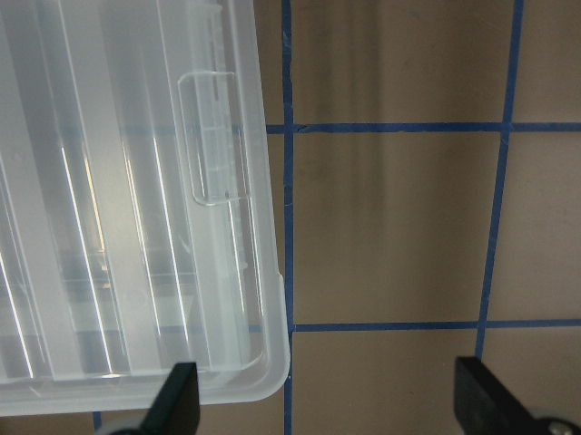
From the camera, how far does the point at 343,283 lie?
49.8 cm

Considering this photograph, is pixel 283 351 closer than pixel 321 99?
Yes

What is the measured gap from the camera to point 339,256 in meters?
0.49

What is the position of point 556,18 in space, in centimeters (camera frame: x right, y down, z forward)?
(27.0, -20.4, 42.8)

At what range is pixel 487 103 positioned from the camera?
1.473ft

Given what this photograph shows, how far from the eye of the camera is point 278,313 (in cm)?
30.3

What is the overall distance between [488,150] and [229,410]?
0.44m

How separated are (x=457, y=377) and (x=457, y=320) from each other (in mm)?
404

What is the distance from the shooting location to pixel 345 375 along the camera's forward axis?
52.9 cm

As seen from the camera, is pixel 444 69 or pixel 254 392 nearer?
pixel 254 392

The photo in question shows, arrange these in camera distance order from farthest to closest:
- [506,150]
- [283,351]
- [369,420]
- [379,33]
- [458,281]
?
[369,420], [458,281], [506,150], [379,33], [283,351]

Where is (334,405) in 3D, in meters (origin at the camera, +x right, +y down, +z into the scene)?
(0.054, 0.241, 0.540)

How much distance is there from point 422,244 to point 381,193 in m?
0.08

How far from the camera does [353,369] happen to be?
0.53 m

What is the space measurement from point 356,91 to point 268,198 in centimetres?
21.1

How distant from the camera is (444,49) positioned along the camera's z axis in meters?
0.43

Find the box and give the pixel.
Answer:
(119, 227)

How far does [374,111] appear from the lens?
449 millimetres
